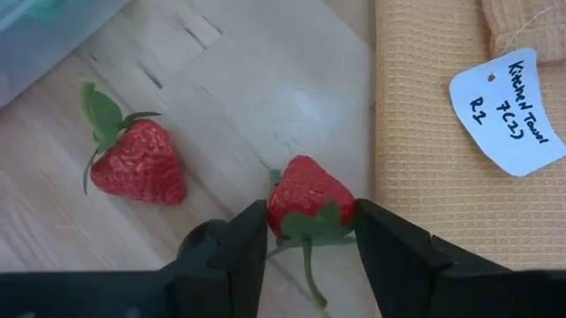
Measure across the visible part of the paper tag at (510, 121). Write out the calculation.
True span ≈ 4.8 cm
Edge pixels: (487, 62), (531, 172)
Span in the image = √((531 − 487)² + (172 − 62)²) = 118 px
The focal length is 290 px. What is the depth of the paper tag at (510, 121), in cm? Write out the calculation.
Depth = focal length × true span ÷ span in the image = 290 × 4.8 ÷ 118 = 11.8 cm
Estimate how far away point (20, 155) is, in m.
0.126
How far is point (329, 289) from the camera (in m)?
0.122
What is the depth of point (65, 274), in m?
0.035
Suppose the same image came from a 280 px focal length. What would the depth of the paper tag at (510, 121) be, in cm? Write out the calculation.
Depth = focal length × true span ÷ span in the image = 280 × 4.8 ÷ 118 = 11.4 cm
